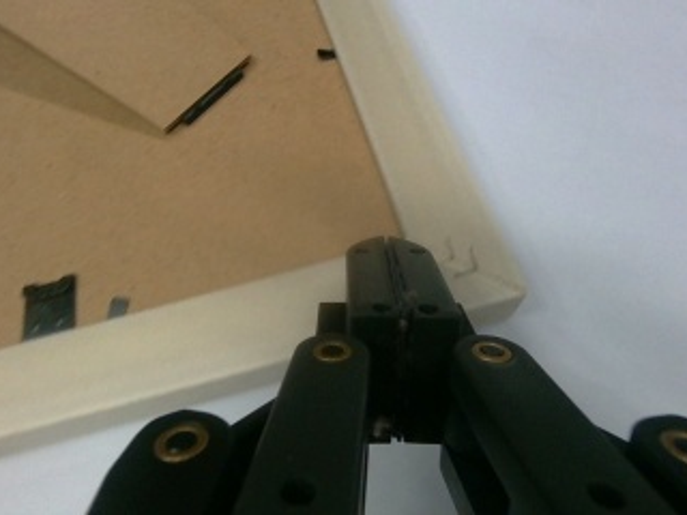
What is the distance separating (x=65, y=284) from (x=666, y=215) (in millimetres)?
172

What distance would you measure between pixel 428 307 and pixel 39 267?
11.4cm

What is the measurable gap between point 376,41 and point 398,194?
0.079m

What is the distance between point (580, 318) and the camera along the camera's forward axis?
0.130 meters

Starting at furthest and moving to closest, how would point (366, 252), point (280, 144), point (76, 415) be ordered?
point (280, 144), point (76, 415), point (366, 252)

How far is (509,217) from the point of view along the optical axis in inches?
5.71

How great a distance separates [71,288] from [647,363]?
151 millimetres

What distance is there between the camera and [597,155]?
0.501ft

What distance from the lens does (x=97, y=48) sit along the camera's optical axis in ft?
0.540

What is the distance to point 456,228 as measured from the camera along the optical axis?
0.396 feet

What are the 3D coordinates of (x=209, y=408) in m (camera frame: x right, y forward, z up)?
(-0.030, 0.106, -0.034)

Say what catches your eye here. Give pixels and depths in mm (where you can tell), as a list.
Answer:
- hanger clip (48, 305)
- rail (97, 372): 120 mm

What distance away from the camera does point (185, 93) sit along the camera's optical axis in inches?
6.31

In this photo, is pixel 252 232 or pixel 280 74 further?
pixel 280 74

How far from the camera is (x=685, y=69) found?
0.544 feet

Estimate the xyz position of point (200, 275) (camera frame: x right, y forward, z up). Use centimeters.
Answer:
(-3.6, 11.7, -0.5)

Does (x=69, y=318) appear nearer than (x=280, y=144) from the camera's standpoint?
Yes

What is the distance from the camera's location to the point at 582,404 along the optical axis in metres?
0.120
